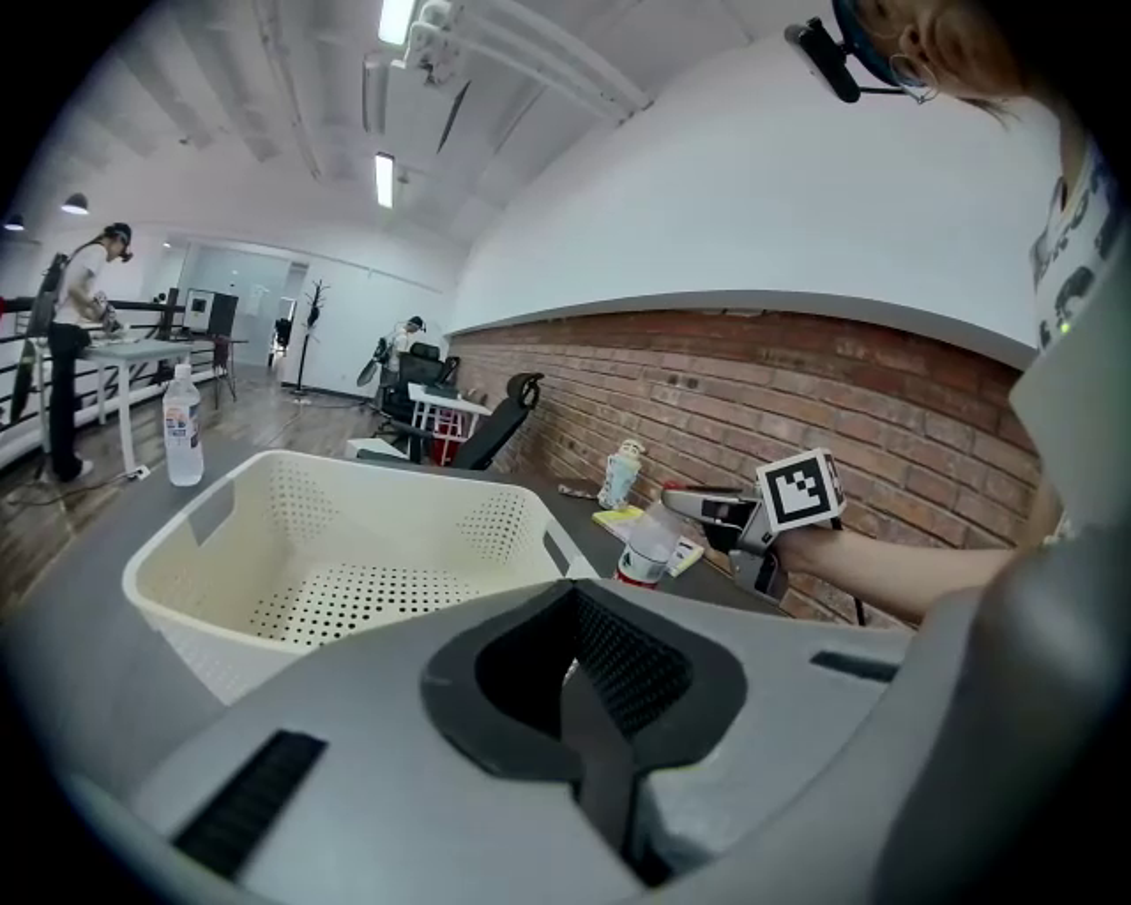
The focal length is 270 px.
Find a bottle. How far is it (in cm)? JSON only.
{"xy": [654, 538], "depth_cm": 33.0}
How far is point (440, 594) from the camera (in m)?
0.309
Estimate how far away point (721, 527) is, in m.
0.301
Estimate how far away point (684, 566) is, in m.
0.578
